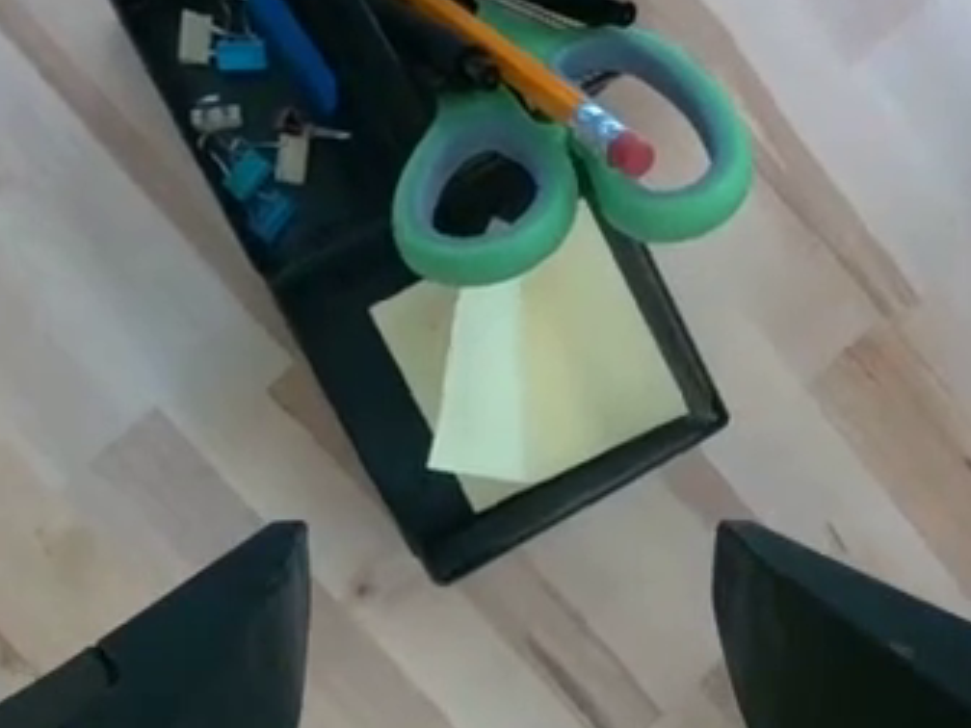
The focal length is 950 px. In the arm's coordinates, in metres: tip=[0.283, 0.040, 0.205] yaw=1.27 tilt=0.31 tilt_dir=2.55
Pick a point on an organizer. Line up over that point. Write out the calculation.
Organizer: pixel (330, 270)
Where the gripper would land: (432, 427)
Gap right in the image ≈ -0.029 m
Gap up in the image ≈ 0.047 m
Image right, in the arm's axes = (cos(yaw), sin(yaw)) = (cos(1.27), sin(1.27)) = (0.296, 0.955)
Image up, in the arm's axes = (-sin(yaw), cos(yaw)) = (-0.955, 0.296)
Move = gap right × image right + gap up × image up = -0.029 × (0.296, 0.955) + 0.047 × (-0.955, 0.296) = (-0.053, -0.014) m
Goal = tip + move = (0.283, 0.040) + (-0.053, -0.014) = (0.230, 0.026) m
Length of the move = √((-0.053)² + (-0.014)²) = 0.055 m
Lined up before the move (within 0.02 m)? 0.055 ≥ 0.02, so no
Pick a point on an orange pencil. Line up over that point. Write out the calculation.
Orange pencil: pixel (562, 102)
Where the gripper would land: (432, 427)
Gap right in the image ≈ 0.020 m
Gap up in the image ≈ 0.072 m
Image right, in the arm's axes = (cos(yaw), sin(yaw)) = (cos(1.27), sin(1.27)) = (0.296, 0.955)
Image up, in the arm's axes = (-sin(yaw), cos(yaw)) = (-0.955, 0.296)
Move = gap right × image right + gap up × image up = 0.020 × (0.296, 0.955) + 0.072 × (-0.955, 0.296) = (-0.063, 0.040) m
Goal = tip + move = (0.283, 0.040) + (-0.063, 0.040) = (0.220, 0.080) m
Length of the move = √((-0.063)² + 0.040²) = 0.075 m
Lined up before the move (within 0.02 m)? 0.075 ≥ 0.02, so no
